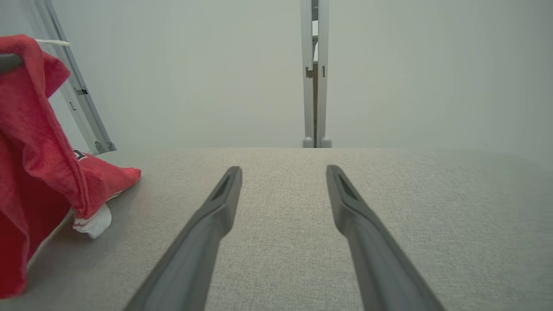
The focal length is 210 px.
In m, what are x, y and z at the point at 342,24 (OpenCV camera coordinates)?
(0.207, -0.407, 0.658)

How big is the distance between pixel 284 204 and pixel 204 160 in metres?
0.24

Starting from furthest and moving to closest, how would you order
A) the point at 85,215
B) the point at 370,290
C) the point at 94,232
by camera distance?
the point at 94,232
the point at 85,215
the point at 370,290

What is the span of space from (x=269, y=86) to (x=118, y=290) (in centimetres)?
71.2

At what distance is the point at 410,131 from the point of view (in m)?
0.76

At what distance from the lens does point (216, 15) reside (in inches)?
28.28

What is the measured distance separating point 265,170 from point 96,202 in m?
0.25

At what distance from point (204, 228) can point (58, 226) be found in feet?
1.30

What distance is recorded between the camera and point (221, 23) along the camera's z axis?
72.6 centimetres

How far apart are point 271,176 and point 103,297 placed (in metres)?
0.26

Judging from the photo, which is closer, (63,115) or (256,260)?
(256,260)

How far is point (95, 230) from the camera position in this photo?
0.28 meters

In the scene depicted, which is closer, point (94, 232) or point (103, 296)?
point (103, 296)

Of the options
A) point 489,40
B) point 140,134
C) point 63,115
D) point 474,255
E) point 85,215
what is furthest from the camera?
point 140,134

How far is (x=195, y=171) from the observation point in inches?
16.34

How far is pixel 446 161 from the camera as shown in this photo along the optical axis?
388 millimetres

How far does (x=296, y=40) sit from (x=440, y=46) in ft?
1.44

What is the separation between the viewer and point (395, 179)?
13.47 inches

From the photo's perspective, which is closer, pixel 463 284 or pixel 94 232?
pixel 463 284

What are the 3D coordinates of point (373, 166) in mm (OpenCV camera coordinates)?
(176, 20, 386)

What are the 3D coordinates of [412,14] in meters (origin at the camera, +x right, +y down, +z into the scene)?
(0.397, -0.414, 0.607)

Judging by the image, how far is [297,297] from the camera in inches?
7.85

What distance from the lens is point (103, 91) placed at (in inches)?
36.84
